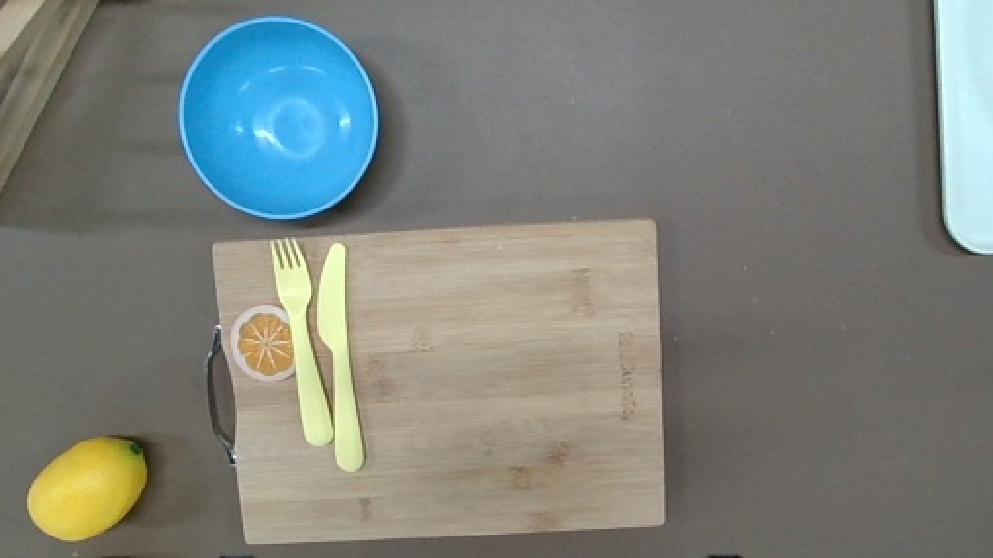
Which way should the camera turn, left or right, for the orange at pixel x=261, y=347 to still be visible after whatever is at the centre of the current view has left the frame? Answer: left
After flipping this image so left swaps with right, is the orange at pixel x=261, y=347 on the right or left? Answer: right
